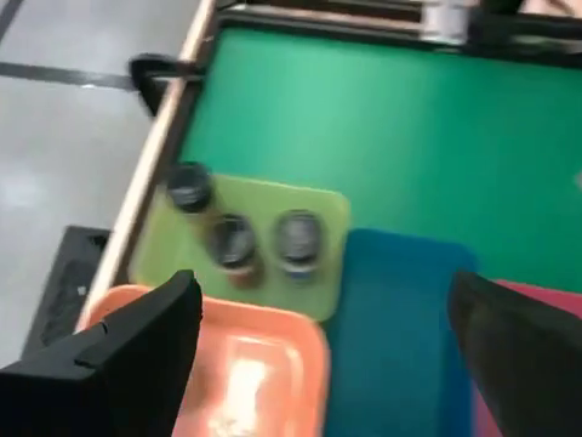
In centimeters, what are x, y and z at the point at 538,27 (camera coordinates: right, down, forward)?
(33.2, -25.6, 52.7)

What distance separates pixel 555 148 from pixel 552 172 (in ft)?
0.12

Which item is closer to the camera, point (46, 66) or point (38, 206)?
point (38, 206)

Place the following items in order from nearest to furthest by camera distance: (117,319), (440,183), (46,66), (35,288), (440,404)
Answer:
(117,319), (440,404), (440,183), (35,288), (46,66)

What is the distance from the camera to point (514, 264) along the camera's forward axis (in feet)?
1.38

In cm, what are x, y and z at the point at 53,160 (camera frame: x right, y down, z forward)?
(-91.1, -22.1, 149.0)

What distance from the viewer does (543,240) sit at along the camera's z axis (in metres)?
0.43

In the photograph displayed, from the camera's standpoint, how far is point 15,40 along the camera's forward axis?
1.74 meters

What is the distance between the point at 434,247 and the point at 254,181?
18.5cm

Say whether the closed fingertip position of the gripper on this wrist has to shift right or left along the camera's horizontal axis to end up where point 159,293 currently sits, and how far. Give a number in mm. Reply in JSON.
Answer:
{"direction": "left", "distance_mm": 39}

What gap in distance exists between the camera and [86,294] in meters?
0.67

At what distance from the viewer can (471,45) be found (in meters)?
0.53

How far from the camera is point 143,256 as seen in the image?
38.3cm

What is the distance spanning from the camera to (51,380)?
0.05 m

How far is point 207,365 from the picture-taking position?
384mm

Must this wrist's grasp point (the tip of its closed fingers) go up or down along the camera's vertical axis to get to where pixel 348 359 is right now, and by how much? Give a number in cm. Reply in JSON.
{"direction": "down", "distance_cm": 11.9}

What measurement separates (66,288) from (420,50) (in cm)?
68.2

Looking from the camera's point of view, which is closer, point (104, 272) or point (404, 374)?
point (404, 374)

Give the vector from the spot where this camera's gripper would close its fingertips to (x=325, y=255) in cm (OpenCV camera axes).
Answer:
(2.5, 1.6, 27.9)

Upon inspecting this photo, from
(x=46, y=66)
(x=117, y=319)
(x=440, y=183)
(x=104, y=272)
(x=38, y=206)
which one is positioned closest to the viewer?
(x=117, y=319)

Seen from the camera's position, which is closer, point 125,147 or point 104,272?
point 104,272

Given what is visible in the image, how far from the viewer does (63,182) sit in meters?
1.45

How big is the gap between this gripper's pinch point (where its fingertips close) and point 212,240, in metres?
0.23

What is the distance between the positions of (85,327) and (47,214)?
1299 mm

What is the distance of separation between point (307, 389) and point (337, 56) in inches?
16.68

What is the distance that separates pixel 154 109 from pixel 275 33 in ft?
0.67

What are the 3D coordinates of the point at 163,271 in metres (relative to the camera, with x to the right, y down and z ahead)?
(-0.136, 0.056, 0.415)
